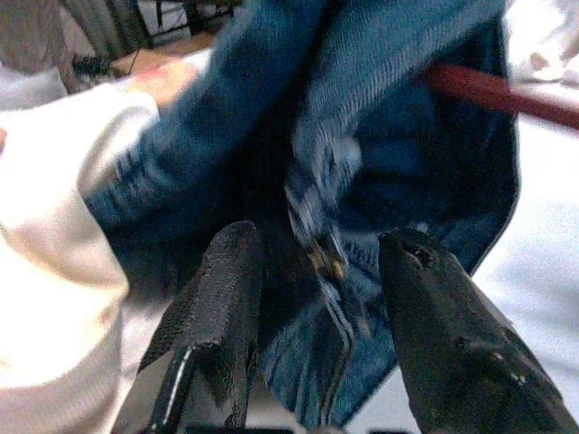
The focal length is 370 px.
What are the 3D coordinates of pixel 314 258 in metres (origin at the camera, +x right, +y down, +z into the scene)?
(0.006, 0.010, 0.085)

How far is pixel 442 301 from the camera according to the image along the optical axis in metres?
0.066

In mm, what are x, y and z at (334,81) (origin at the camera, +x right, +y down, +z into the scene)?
(11, -32, 87)

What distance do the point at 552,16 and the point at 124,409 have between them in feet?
1.665

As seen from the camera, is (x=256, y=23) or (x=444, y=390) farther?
(x=256, y=23)

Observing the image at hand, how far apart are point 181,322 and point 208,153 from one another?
0.055 metres

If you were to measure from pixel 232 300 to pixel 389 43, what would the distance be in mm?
67

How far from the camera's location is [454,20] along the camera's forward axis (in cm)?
8.6

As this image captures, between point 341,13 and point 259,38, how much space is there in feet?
0.068

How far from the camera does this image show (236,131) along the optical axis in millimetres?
103

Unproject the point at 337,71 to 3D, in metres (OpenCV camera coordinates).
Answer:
(0.011, -0.035, 0.087)

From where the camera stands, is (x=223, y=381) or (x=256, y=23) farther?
(x=256, y=23)

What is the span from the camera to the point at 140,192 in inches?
4.41

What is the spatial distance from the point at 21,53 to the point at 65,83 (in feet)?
0.573

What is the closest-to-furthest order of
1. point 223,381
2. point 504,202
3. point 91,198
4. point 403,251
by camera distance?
point 223,381, point 403,251, point 91,198, point 504,202

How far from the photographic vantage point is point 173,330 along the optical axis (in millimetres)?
63

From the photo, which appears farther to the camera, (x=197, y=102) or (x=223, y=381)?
(x=197, y=102)

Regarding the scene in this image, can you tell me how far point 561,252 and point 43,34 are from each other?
4.160 feet

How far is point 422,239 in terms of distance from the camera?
0.277ft

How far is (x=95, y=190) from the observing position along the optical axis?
11.7 cm

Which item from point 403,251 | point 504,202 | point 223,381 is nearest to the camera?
point 223,381

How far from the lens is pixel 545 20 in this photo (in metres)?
0.386

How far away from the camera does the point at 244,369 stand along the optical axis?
6.9 cm
